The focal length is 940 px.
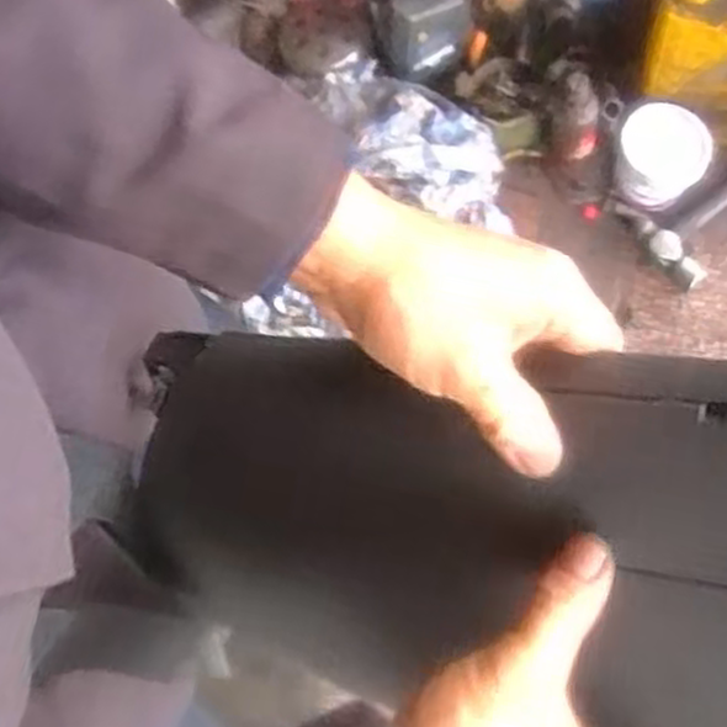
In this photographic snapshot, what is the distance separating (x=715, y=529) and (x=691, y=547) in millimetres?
11

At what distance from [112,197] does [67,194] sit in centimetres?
1.5

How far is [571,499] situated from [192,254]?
0.544 ft

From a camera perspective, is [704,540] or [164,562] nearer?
[704,540]

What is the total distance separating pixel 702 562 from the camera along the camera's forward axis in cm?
32.2

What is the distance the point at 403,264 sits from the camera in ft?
1.064

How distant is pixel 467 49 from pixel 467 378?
115.6 centimetres

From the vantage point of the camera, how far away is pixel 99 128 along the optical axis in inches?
12.17

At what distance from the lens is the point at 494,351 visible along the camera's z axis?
1.077 feet

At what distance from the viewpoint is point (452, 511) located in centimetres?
39.5

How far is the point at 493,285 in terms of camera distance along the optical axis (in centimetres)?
33.1

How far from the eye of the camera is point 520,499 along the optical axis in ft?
1.219

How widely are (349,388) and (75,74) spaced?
7.34 inches

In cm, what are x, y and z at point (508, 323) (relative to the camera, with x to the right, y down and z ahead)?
(5.3, -1.5, 33.0)

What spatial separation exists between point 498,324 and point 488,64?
1.120 m

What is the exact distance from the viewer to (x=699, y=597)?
32.1cm

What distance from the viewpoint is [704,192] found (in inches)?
50.90

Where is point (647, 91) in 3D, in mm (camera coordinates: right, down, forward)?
(399, -381, 1243)

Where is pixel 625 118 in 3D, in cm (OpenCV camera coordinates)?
(35.9, -33.4, 121.9)

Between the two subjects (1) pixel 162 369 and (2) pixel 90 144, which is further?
(1) pixel 162 369
